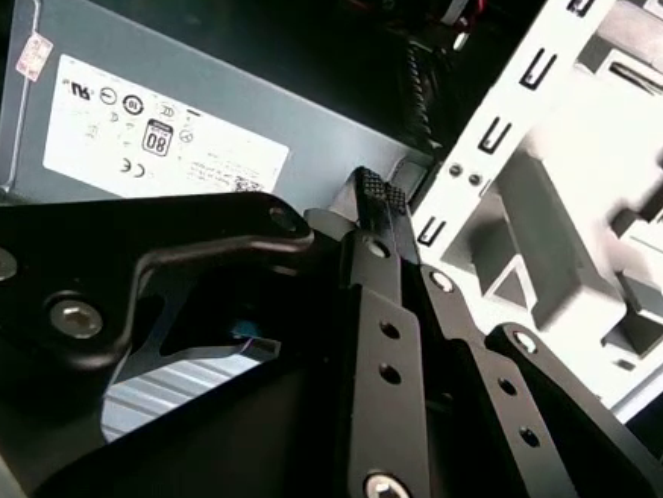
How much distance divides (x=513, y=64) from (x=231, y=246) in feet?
0.35

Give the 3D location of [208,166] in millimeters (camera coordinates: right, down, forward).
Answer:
(-42, -28, 209)

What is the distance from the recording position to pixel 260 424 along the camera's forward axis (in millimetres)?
77

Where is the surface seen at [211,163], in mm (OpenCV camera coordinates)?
(-41, -29, 208)

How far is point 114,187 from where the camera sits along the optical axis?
21.5 centimetres

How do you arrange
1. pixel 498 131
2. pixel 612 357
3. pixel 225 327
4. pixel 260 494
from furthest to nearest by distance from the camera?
pixel 612 357 → pixel 498 131 → pixel 225 327 → pixel 260 494

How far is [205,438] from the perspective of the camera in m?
0.07

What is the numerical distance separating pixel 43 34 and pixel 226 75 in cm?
5.8

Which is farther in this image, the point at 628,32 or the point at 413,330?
the point at 628,32

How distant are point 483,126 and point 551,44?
28 millimetres

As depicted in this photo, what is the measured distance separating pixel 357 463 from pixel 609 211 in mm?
363

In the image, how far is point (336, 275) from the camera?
4.65 inches

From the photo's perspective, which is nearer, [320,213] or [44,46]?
[320,213]

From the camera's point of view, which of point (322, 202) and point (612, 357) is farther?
point (612, 357)

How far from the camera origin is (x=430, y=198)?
0.638 feet

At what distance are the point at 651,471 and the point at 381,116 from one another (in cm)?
14.7

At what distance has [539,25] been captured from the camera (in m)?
0.16

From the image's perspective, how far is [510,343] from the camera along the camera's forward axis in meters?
0.12

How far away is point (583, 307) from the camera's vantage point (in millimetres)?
250

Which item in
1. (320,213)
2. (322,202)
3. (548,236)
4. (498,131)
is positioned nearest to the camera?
(320,213)

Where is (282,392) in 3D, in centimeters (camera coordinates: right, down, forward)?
(-0.7, 2.0, 8.4)

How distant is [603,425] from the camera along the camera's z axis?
10.4 cm

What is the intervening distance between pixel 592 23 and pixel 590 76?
0.19 metres
